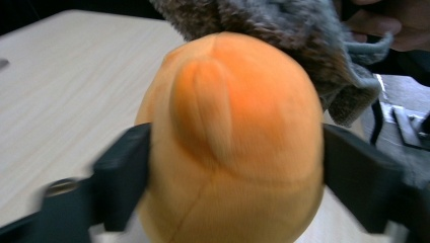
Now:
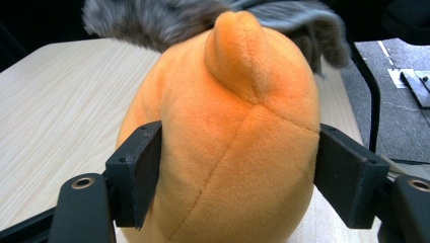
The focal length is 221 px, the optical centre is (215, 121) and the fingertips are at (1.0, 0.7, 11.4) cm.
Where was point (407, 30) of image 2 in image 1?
[421, 72]
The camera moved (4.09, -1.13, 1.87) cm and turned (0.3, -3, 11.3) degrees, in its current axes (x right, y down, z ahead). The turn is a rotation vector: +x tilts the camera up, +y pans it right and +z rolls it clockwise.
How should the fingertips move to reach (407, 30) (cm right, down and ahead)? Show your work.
In image 1: (421, 72)
Lens distortion: small
Corrected for the turn = (421, 72) rotated by (-0.3, 3, -11.3) degrees = (429, 28)
Shift in x = 429 - 407 = 22 px
Pixels from centre = 429 - 215 = 214 px
Depth = (focal length * move right - pixels from centre * move ahead) / shift = (221 * 4.09 - 214 * 1.87) / 22 = (903.89 - 400.18) / 22 = 503.71 / 22 = 22.9 cm
Right of the camera: about 20.1 cm
Down from the camera: about -9.5 cm
Offset = (right, down, depth) - fingertips = (20.1, -9.5, 22.9) - (1.0, 0.7, 11.4) = (19.1, -10.2, 11.5) cm
Is that point where the fingertips would close? no
